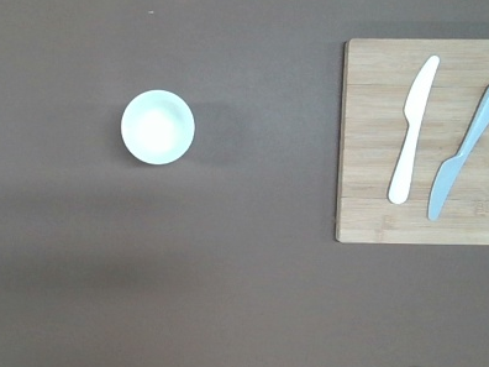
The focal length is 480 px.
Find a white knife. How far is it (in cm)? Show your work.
Position in the image: (421, 88)
Edge pixels: (394, 203), (427, 60)
Size in pixels = √((427 - 394)² + (203 - 60)²) = 147 px
Actual size ≈ 16.8 cm
Depth = focal length · actual size / size in pixels = 480 · 16.8 / 147 = 54.9 cm
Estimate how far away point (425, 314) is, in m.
0.599
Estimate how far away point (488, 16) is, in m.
0.549
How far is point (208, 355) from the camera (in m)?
0.614
